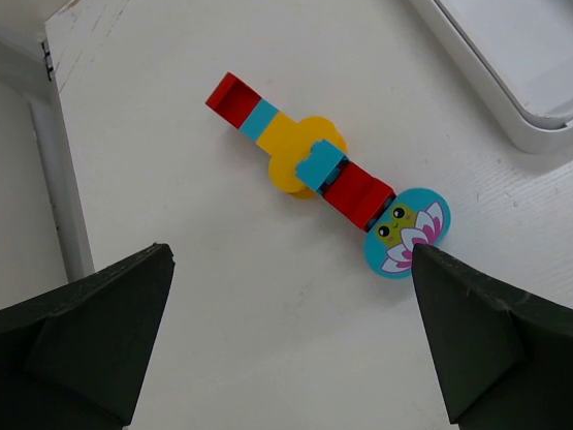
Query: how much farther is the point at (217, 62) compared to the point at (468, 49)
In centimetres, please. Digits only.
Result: 14.2
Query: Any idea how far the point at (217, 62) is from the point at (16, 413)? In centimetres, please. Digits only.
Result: 37.7
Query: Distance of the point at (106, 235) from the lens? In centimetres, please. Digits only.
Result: 41.6
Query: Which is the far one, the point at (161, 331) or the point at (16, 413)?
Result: point at (161, 331)
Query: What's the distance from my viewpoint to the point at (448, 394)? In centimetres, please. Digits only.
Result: 11.3
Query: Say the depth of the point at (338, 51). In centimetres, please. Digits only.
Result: 34.6
